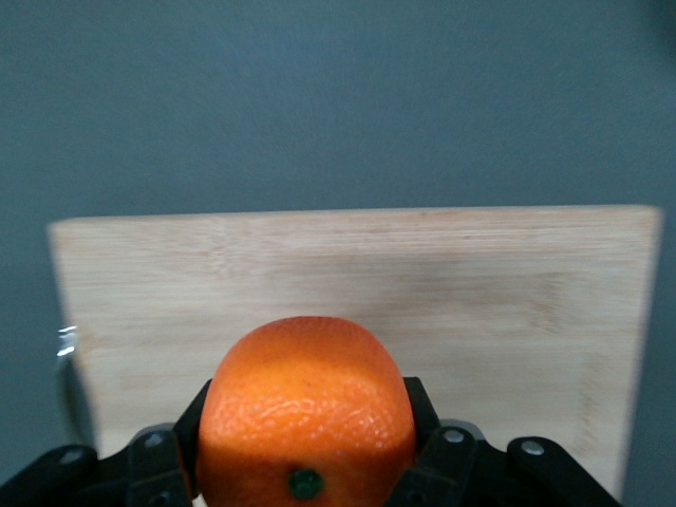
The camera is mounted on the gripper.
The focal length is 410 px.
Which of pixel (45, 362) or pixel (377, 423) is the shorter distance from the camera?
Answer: pixel (377, 423)
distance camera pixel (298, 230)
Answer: 22.1 cm
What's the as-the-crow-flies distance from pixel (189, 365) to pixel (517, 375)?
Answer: 19.2 cm
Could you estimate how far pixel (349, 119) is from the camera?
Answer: 22.2 cm
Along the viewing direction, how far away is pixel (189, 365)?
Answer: 23.9 cm
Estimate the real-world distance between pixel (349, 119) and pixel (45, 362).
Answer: 23.7 cm
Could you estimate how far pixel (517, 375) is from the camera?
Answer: 23.9 cm
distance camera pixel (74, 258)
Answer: 22.5 cm
